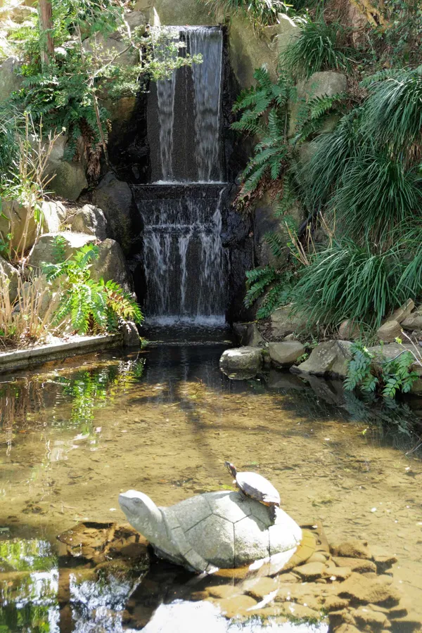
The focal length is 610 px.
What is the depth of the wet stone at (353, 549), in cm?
299.2
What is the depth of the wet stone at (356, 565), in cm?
288.3
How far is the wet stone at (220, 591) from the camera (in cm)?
269.5
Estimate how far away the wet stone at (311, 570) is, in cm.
284.0
